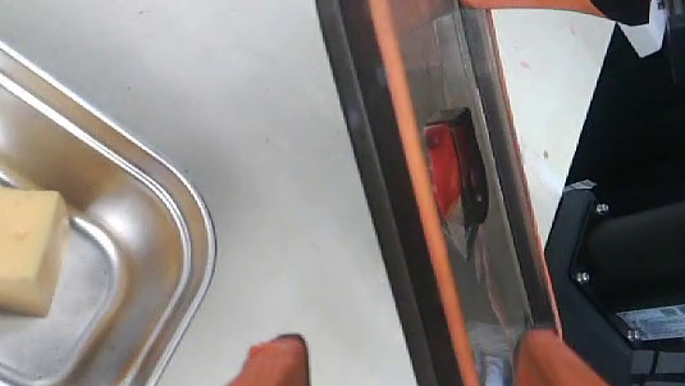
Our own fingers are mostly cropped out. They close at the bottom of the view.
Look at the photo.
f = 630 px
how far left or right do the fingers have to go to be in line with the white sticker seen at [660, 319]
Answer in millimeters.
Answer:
180 to the right
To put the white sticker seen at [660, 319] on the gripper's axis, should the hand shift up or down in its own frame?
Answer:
down
